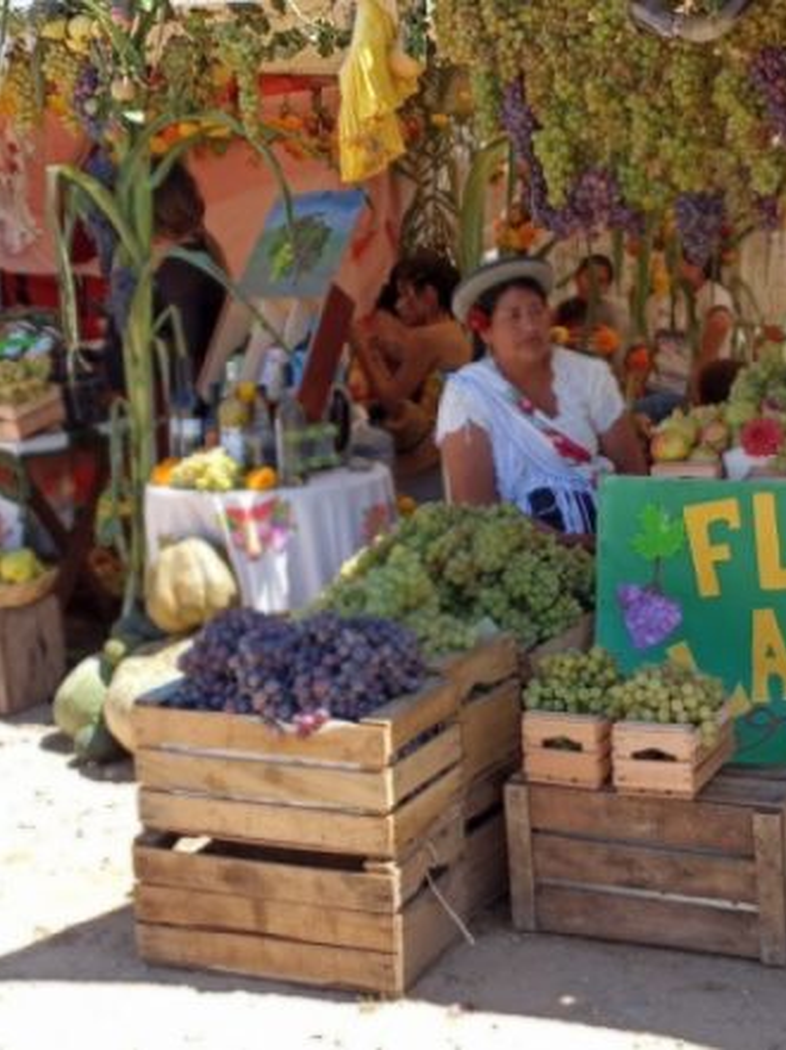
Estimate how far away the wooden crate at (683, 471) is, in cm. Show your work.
Edge pixels: (652, 470), (722, 470)
Real size ≈ 21.1 cm
Apparent size = 722 - 652 = 70 px
Focal length ≈ 1710 px
Distance from the camera = focal length * real size / apparent size = 1710 * 21.1 / 70 = 515.4 cm
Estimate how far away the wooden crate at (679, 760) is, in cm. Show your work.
Edge pixels: (610, 751), (730, 754)
Real size ≈ 29.0 cm
Apparent size = sqrt((730 - 610)^2 + (754 - 751)^2) = 120 px
Distance from the camera = focal length * real size / apparent size = 1710 * 29.0 / 120 = 413.2 cm
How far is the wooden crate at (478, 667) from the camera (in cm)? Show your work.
Edge pixels: (452, 680), (521, 645)
Real size ≈ 20.3 cm
Apparent size = sqrt((521 - 452)^2 + (680 - 645)^2) = 77 px
Distance from the camera = focal length * real size / apparent size = 1710 * 20.3 / 77 = 450.8 cm
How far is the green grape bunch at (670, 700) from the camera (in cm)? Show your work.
Edge pixels: (611, 690), (728, 703)
Real size ≈ 28.9 cm
Apparent size = sqrt((728 - 611)^2 + (703 - 690)^2) = 118 px
Distance from the camera = focal length * real size / apparent size = 1710 * 28.9 / 118 = 418.8 cm
